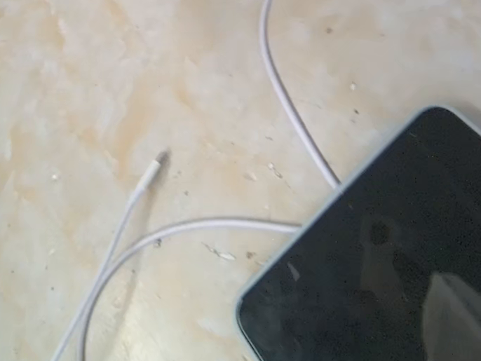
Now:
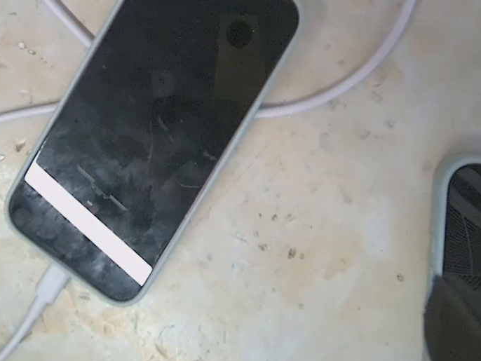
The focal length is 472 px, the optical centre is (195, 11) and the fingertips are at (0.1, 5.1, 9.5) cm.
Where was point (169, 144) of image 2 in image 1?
[401, 300]
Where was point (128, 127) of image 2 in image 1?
[361, 270]
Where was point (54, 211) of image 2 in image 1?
[277, 326]
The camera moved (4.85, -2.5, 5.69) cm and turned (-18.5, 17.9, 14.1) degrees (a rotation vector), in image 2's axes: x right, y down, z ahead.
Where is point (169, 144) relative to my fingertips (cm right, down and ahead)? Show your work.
Same point in image 1: (401, 300)
Lens distortion: small
With the camera's turn undone = (401, 300) rotated by (18.5, -17.9, -14.1) degrees = (264, 75)
Parallax in x = 264 - 169 = 95 px
Pixels from centre = 264 - 195 = 69 px
Depth = (focal length * move right - pixels from centre * move ahead) / parallax = (472 * 4.85 - 69 * 5.69) / 95 = (2289.2 - 392.61) / 95 = 1896.59 / 95 = 20.0 cm
Right of the camera ~ -1.1 cm
Down from the camera ~ 5.2 cm
Offset = (right, down, depth) - fingertips = (-1.1, 5.2, 20.0) - (0.1, 5.1, 9.5) = (-1.2, 0.1, 10.5) cm
Would the fingertips close on that exact spot? no
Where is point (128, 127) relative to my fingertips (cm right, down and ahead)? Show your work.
Same point in image 1: (361, 270)
Lens distortion: small
With the camera's turn undone = (361, 270) rotated by (18.5, -17.9, -14.1) degrees = (230, 64)
Parallax in x = 230 - 128 = 102 px
Pixels from centre = 230 - 195 = 35 px
Depth = (focal length * move right - pixels from centre * move ahead) / parallax = (472 * 4.85 - 35 * 5.69) / 102 = (2289.2 - 199.15) / 102 = 2090.05 / 102 = 20.5 cm
Right of the camera ~ -2.9 cm
Down from the camera ~ 4.7 cm
Offset = (right, down, depth) - fingertips = (-2.9, 4.7, 20.5) - (0.1, 5.1, 9.5) = (-3.0, -0.4, 11.0) cm
Would the fingertips close on that exact spot? no
